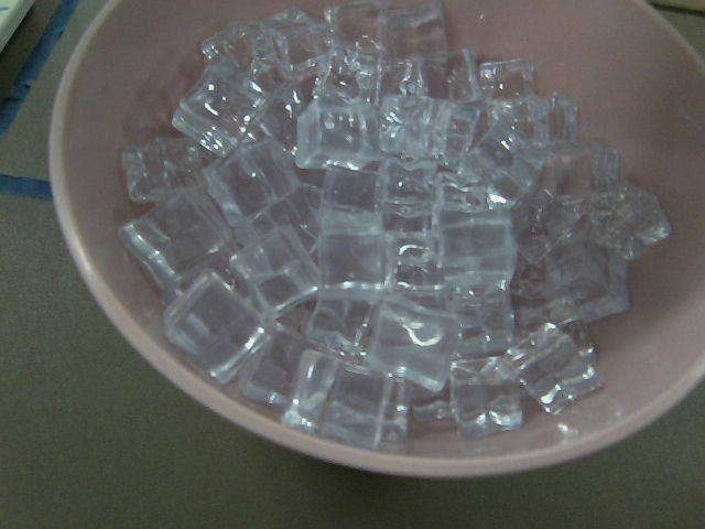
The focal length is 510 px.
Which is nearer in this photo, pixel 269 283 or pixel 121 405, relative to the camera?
pixel 269 283

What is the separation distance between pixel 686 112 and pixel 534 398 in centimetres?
11.3

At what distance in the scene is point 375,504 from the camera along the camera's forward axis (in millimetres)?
189

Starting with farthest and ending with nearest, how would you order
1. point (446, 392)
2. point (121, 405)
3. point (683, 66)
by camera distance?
point (121, 405)
point (683, 66)
point (446, 392)

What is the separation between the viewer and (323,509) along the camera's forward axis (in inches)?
7.34

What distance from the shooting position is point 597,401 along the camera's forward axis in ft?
0.472

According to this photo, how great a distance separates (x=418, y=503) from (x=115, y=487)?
110 millimetres

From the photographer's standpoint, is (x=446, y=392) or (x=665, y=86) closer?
(x=446, y=392)

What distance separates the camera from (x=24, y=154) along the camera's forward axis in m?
0.240

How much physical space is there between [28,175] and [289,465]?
0.176 m

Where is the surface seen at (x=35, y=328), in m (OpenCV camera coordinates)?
(-0.127, 0.025, 0.205)

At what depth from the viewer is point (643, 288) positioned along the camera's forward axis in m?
0.176

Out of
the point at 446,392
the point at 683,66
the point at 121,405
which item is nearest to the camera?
the point at 446,392

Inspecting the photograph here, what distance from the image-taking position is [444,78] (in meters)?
0.216

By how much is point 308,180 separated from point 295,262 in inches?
1.53

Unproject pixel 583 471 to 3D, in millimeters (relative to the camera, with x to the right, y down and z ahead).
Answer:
(91, 81, 202)

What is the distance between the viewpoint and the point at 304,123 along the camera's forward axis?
18.7cm

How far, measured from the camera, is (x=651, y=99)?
18.5cm

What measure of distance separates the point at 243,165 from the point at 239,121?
0.75 inches

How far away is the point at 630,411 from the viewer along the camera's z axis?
120 millimetres

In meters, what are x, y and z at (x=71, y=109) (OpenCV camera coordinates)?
(-0.079, -0.044, 0.143)

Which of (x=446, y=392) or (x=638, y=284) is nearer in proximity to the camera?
(x=446, y=392)

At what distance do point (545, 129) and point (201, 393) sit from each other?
0.166 metres
